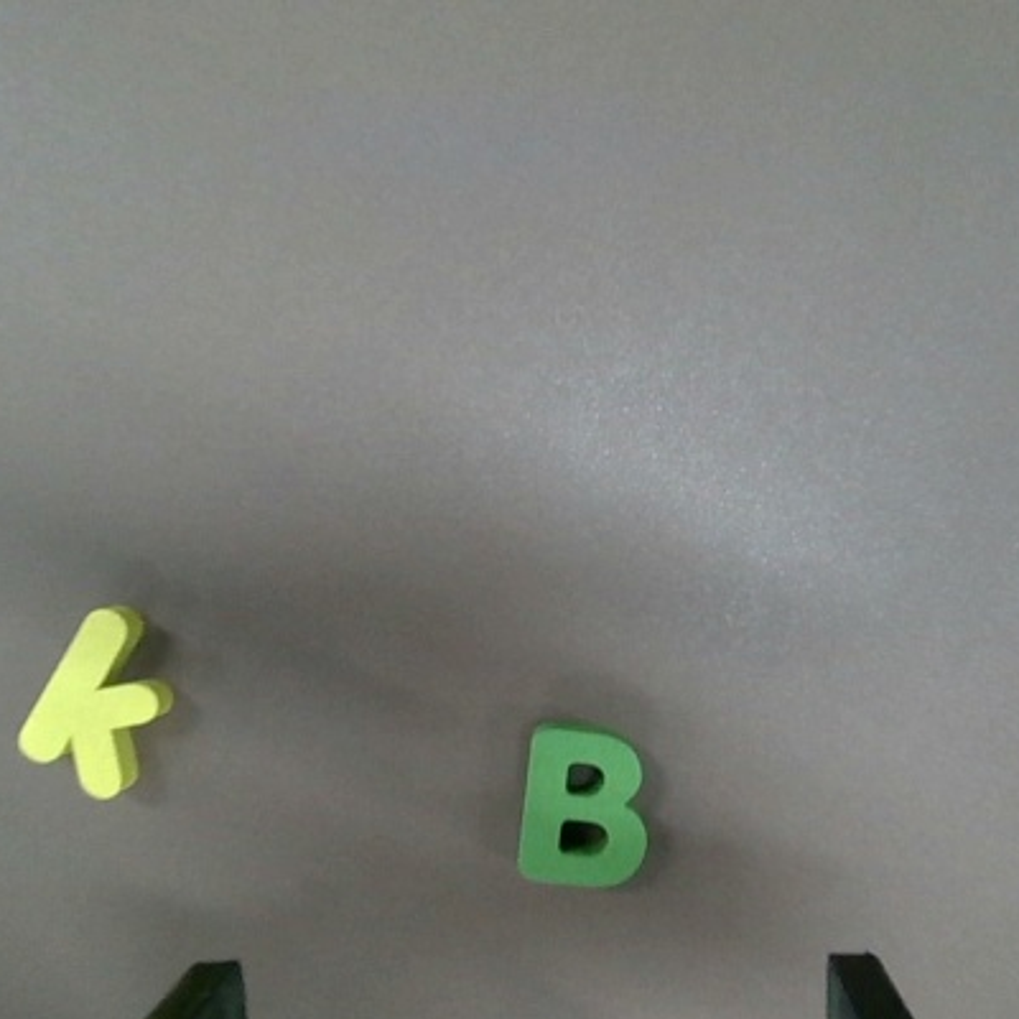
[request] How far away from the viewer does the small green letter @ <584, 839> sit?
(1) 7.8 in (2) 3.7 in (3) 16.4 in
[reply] 1
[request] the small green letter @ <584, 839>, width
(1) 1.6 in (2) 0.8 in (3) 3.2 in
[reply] 2
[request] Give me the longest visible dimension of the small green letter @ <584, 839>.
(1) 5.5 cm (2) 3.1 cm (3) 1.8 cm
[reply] 2
